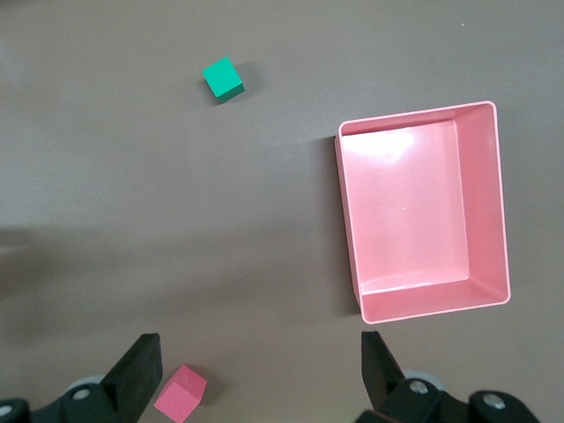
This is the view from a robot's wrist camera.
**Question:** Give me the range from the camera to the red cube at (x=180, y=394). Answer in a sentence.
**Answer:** The scene depth at the red cube at (x=180, y=394) is 59.2cm.

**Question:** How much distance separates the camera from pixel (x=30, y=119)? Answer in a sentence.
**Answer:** Pixel (x=30, y=119) appears at a camera distance of 59.3cm.

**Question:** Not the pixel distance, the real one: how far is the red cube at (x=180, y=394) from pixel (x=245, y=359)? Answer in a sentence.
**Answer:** The estimated distance from pixel (x=245, y=359) to the red cube at (x=180, y=394) is 12.8cm.

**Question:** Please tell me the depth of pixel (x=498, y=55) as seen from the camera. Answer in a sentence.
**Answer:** From the look of it, pixel (x=498, y=55) is 59.3cm from the camera.

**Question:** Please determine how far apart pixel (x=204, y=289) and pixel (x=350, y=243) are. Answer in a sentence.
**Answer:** The Euclidean distance from pixel (x=204, y=289) to pixel (x=350, y=243) measures 28.1cm.

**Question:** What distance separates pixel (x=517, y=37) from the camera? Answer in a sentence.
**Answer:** Looking through the camera, pixel (x=517, y=37) is about 58.9cm away.

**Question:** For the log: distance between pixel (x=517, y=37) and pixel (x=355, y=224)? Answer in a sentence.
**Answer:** The vector from pixel (x=517, y=37) to pixel (x=355, y=224) has a length of 43.0cm.

